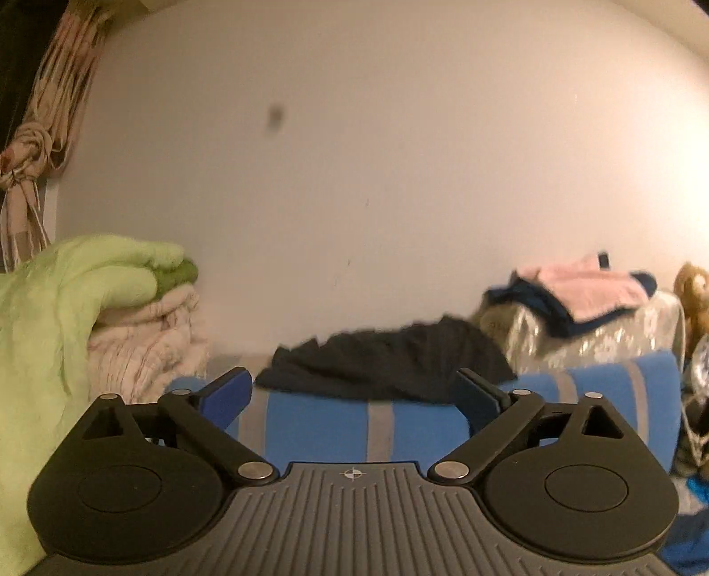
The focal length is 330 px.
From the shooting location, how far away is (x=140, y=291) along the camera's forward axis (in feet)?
1.705

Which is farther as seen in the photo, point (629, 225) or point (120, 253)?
point (629, 225)

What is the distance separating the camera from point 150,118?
841 mm

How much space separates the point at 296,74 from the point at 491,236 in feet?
2.370

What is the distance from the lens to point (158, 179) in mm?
845

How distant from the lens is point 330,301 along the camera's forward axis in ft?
2.760

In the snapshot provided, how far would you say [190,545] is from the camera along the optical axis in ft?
0.117

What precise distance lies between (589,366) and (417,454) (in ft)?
1.332

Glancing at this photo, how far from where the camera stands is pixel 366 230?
833mm

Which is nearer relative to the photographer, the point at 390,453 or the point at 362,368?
the point at 390,453

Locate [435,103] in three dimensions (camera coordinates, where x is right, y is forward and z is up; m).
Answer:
(0.225, 0.804, 0.516)

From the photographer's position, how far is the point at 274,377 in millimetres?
550

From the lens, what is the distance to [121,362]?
44.1 cm

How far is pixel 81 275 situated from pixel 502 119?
1.036 metres

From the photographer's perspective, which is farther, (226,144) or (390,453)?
(226,144)

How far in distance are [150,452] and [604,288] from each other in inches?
32.54

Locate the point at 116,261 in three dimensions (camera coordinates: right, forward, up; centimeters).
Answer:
(-40.3, 45.6, 4.9)

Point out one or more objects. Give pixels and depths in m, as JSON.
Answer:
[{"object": "dark garment", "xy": [387, 360], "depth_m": 0.591}, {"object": "blue striped pillows", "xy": [320, 427], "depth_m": 0.497}]
